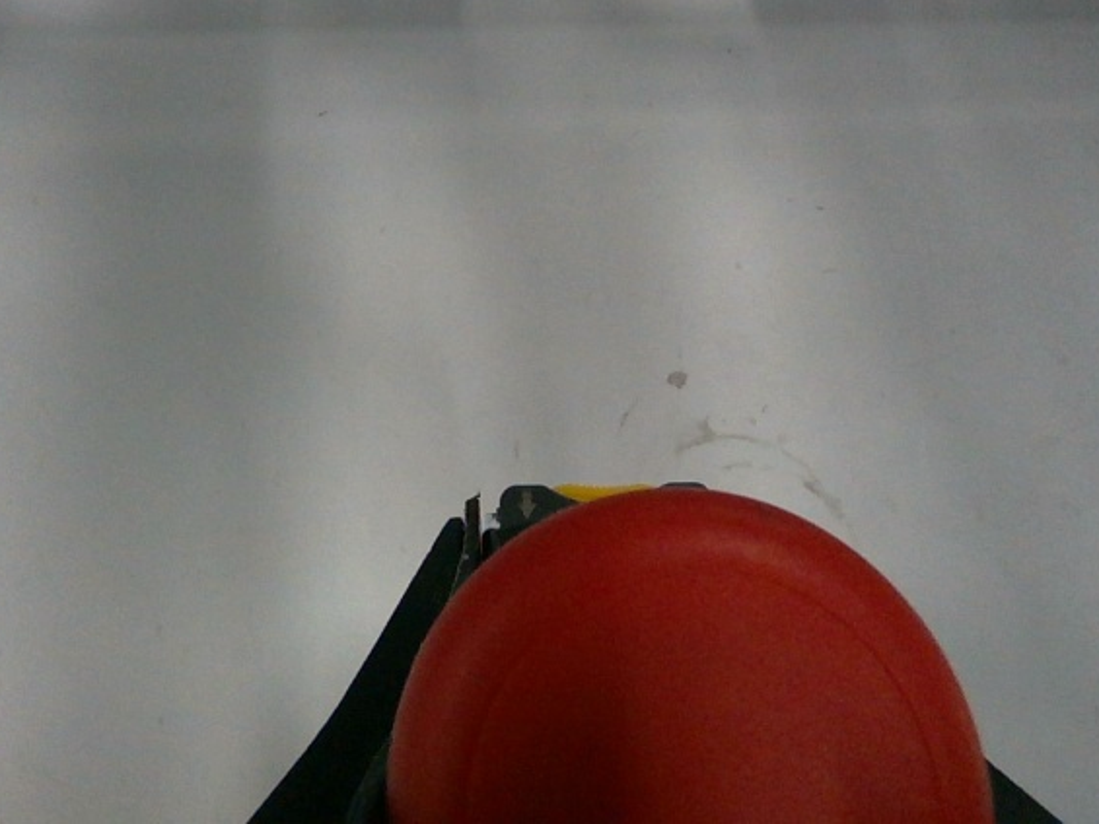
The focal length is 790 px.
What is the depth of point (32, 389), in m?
0.21
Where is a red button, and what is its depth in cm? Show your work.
Location: (679, 671)
Opposite edges: (417, 655), (944, 655)
Apparent size = 944 - 417 = 527 px
Real size: about 4.3 cm
Depth = focal length * real size / apparent size = 790 * 4.3 / 527 = 6.4 cm
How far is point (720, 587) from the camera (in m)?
0.06
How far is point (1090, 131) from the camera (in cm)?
27.4
